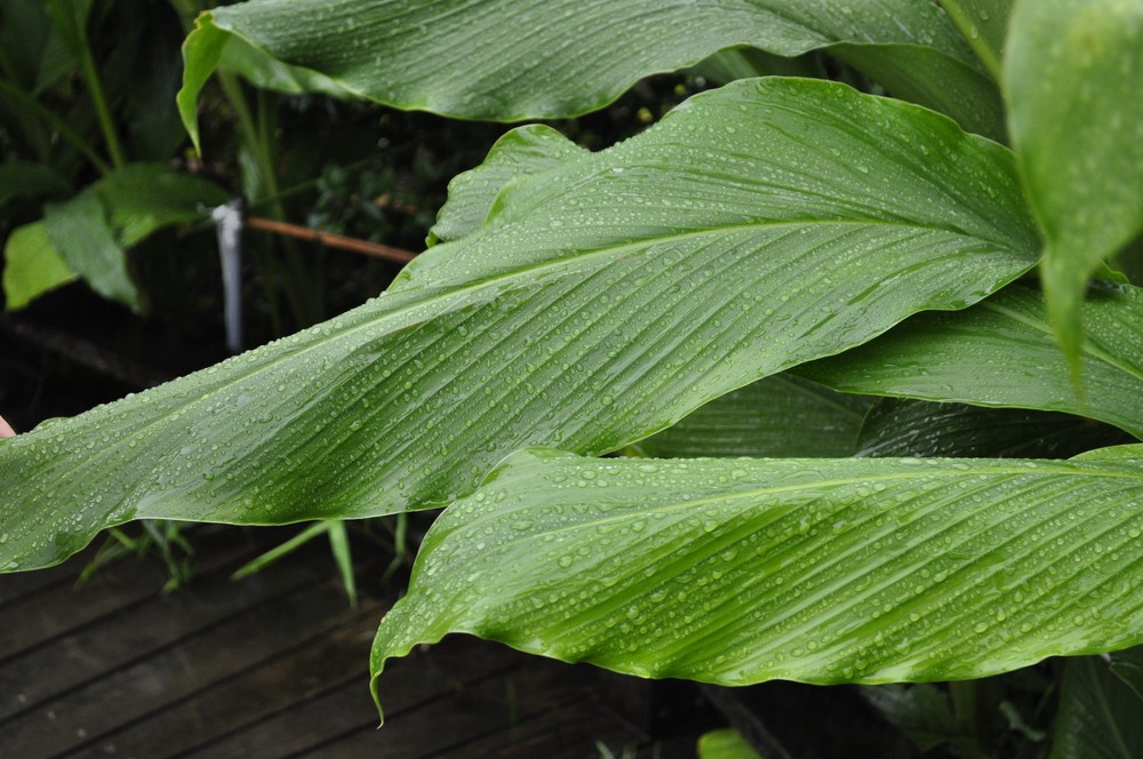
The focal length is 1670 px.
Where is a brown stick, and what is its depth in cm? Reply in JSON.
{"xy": [333, 239], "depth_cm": 96.5}
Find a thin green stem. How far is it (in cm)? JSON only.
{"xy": [101, 103], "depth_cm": 118.4}
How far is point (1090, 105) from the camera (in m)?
0.444
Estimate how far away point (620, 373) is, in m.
0.611
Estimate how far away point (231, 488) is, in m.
0.598
